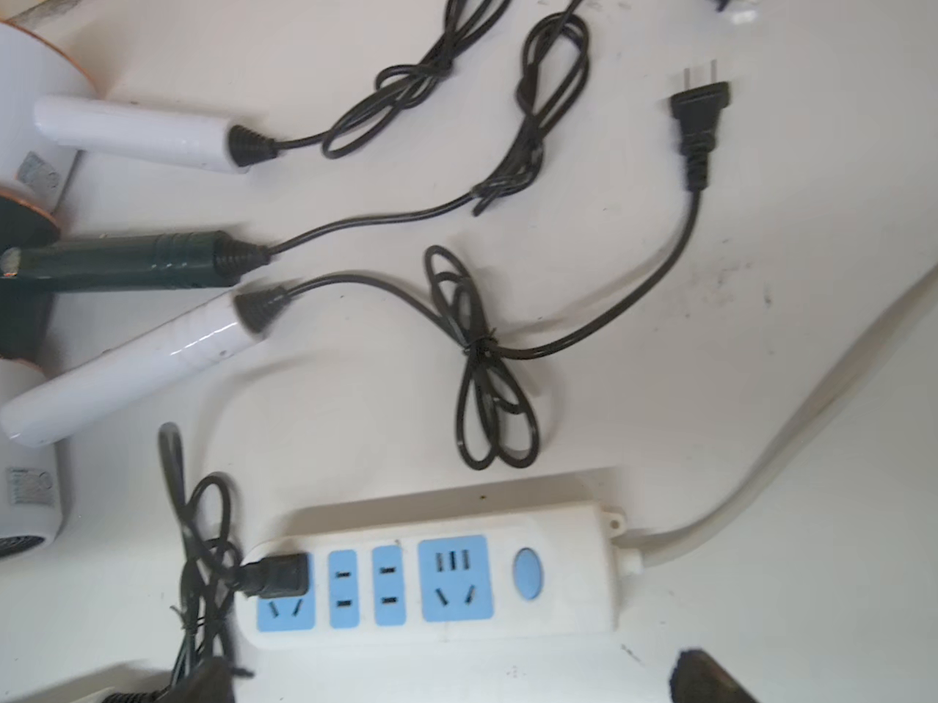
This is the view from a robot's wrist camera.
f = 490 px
Which way should a wrist camera swing, left or right, to re-center its view from the black plug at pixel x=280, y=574 to the power strip?
right
If the black plug tows the power strip behind it, which way is the pair heading in the image, left or right?
left
